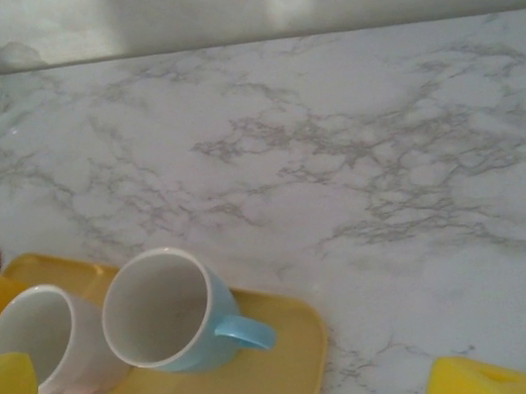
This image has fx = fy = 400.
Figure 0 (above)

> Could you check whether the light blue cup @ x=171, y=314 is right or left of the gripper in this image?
Left.
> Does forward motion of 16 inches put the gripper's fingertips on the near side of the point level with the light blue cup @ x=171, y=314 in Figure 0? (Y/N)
N.
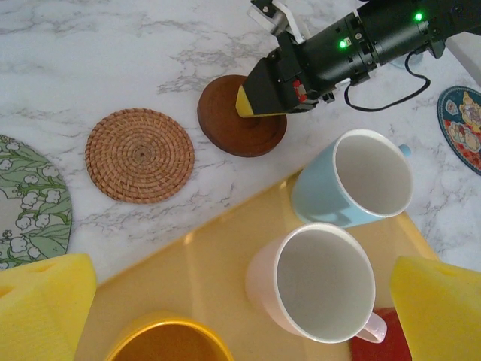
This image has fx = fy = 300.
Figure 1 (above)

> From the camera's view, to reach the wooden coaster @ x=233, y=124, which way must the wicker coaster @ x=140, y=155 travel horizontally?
Right.
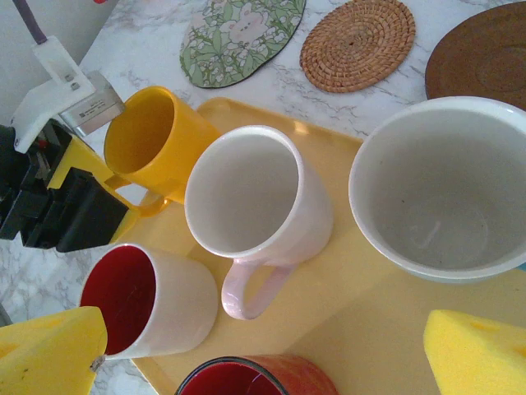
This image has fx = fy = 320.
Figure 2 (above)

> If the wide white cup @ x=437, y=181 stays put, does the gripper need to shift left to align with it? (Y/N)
N.
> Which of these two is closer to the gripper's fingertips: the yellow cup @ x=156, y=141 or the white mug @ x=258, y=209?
The white mug.
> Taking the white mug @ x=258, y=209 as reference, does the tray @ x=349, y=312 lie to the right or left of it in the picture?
Right.
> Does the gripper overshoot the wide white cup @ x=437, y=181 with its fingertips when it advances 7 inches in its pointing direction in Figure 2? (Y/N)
Y.
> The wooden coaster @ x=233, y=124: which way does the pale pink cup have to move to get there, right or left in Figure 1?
Left.
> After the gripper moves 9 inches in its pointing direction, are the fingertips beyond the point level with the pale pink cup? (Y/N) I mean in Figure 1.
Y.
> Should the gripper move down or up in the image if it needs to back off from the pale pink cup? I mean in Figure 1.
Up.
